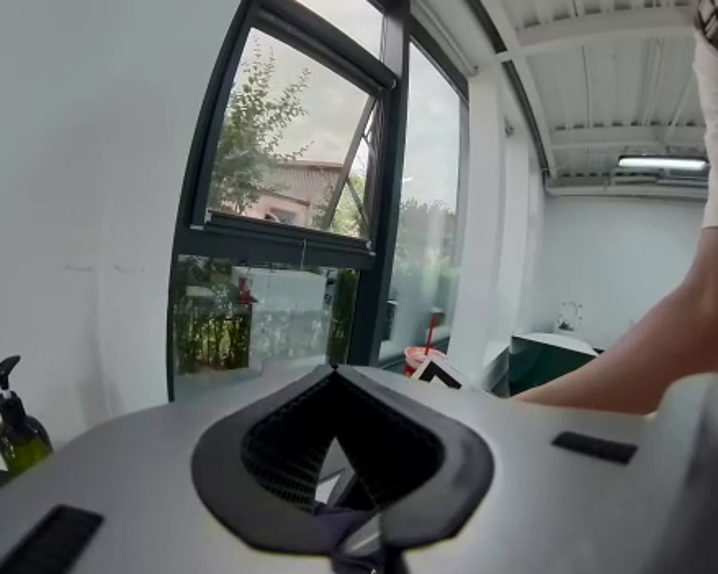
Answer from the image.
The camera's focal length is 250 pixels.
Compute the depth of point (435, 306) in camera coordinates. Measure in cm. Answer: 188.2cm.
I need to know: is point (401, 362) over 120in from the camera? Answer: No.
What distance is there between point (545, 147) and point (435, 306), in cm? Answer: 262.9cm.
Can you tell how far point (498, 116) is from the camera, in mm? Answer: 1315mm.
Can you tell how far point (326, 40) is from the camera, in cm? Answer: 62.8cm.
